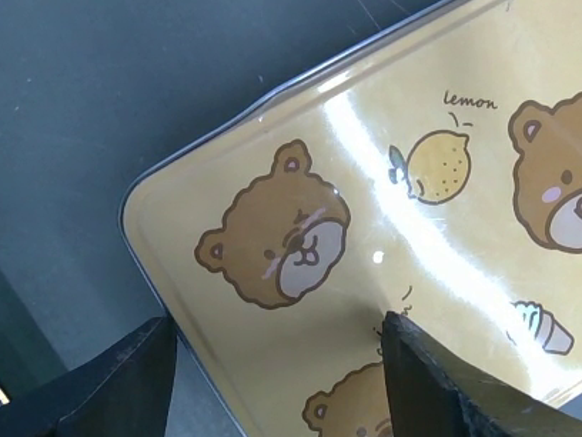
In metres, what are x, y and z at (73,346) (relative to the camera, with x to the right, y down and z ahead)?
(-0.071, 0.042, 0.177)

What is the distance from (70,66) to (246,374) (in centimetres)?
10.9

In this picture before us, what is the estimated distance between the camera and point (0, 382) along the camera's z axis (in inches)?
6.67

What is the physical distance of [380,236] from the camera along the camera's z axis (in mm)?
146

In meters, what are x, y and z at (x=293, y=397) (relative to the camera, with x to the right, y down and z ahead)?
(0.001, 0.047, 0.143)

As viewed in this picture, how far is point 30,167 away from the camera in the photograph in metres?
0.171

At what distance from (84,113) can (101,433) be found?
0.115m

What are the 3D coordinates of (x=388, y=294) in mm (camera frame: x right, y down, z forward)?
(26, 20, 147)

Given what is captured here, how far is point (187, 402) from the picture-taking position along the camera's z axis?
188mm

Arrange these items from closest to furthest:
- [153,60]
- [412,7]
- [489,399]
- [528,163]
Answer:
[489,399]
[528,163]
[153,60]
[412,7]

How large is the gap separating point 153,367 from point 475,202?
93mm

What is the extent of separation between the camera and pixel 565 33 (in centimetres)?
15.5

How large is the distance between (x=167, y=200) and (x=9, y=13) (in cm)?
8.6

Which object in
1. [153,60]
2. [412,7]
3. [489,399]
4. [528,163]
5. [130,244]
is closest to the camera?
[489,399]

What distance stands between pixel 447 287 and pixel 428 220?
19 millimetres

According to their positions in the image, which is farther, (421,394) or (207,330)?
(207,330)

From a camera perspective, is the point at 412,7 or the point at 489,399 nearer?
the point at 489,399

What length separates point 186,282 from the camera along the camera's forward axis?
0.444ft

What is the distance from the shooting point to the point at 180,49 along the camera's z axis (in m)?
0.182

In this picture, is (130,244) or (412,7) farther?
(412,7)

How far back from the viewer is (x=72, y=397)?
8.8 centimetres

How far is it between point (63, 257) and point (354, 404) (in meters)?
0.101

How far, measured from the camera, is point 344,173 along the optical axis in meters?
0.142
